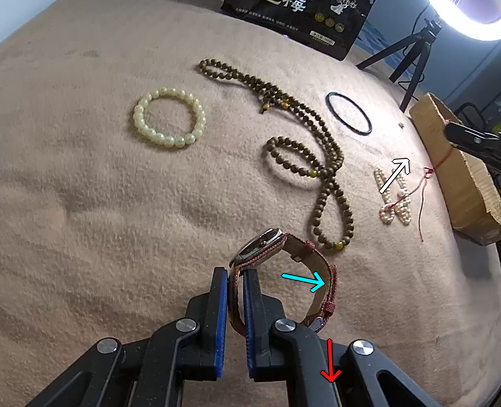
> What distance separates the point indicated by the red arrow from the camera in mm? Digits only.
52
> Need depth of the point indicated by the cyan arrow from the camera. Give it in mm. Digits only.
123
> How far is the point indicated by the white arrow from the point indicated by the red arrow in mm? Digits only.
330
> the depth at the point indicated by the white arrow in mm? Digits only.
298
